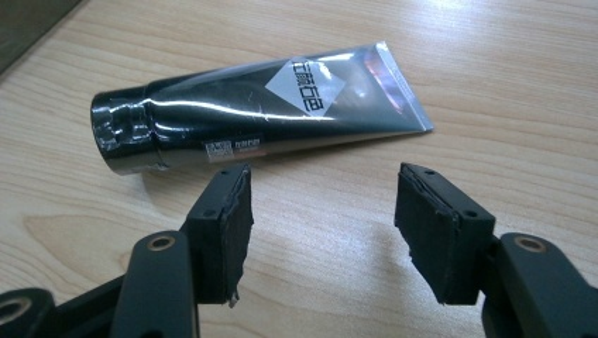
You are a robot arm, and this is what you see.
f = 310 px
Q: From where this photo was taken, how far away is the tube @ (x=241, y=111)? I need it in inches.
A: 5.2 in.
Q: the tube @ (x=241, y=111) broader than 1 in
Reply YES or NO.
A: YES
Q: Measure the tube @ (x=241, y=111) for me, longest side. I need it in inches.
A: About 5.8 in, I think.
